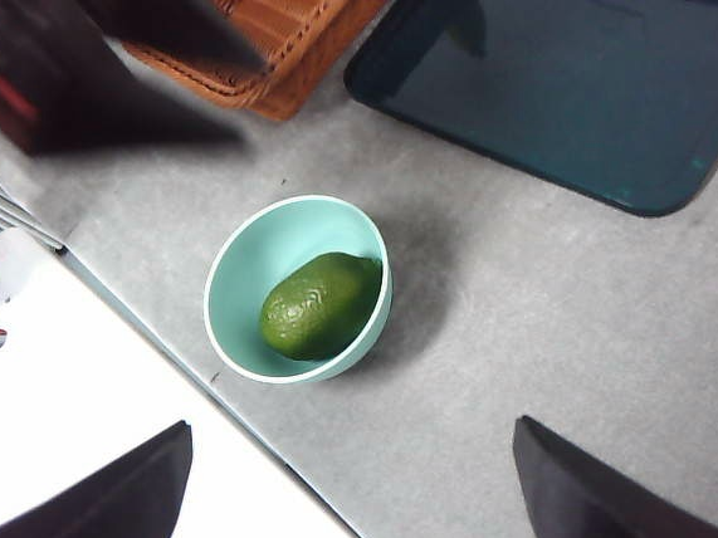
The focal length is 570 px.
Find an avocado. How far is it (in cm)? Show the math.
Position in the image: (320, 306)
Edges: (277, 351), (370, 258)
Size in pixels = sqrt((370 - 277)^2 + (351 - 258)^2) = 132 px
True size: about 8.0 cm
Distance from the camera = focal length * true size / size in pixels = 570 * 8.0 / 132 = 34.5 cm
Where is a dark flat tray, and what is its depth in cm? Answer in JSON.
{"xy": [570, 89], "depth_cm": 37.1}
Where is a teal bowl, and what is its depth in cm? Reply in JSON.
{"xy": [234, 272], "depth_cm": 36.4}
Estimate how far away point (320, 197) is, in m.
0.347
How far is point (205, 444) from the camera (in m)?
0.378
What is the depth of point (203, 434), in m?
0.382
